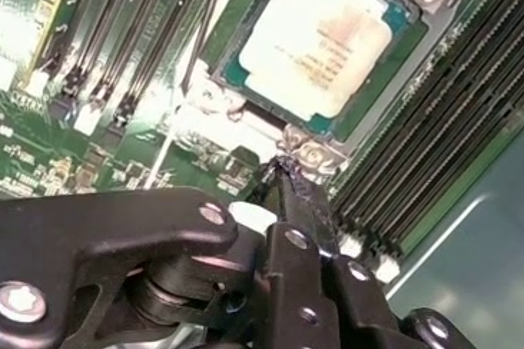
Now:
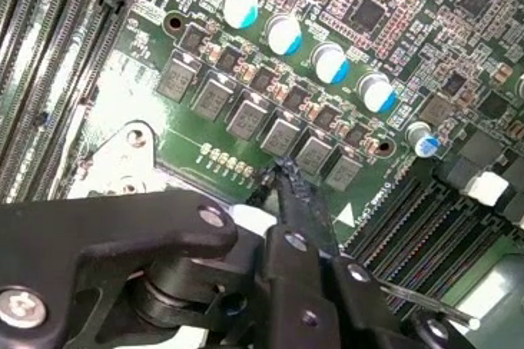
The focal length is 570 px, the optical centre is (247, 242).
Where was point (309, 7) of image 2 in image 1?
out of view
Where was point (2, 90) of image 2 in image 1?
out of view
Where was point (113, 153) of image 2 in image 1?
out of view
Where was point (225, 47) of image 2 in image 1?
out of view
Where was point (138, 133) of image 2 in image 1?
out of view
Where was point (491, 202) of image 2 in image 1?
out of view
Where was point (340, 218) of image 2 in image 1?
out of view
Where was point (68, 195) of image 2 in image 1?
out of view
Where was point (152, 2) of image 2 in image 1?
out of view
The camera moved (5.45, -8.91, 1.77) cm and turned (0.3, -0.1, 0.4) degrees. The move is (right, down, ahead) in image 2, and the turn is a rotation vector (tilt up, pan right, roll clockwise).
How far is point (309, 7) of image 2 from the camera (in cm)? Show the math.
Same point in image 1: out of view, so can't triangulate
Estimated depth ≈ 14.0 cm
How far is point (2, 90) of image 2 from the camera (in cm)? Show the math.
Same point in image 1: out of view, so can't triangulate
Estimated depth ≈ 14.8 cm
